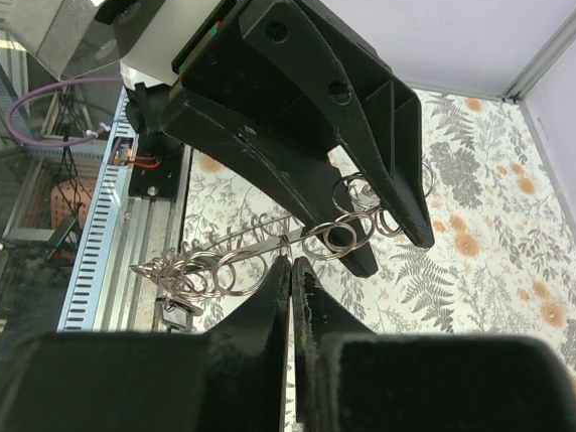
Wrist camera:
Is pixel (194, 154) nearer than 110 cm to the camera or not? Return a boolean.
True
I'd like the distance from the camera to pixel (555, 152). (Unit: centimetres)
81.6 cm
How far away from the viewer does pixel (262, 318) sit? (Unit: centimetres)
8.8 cm
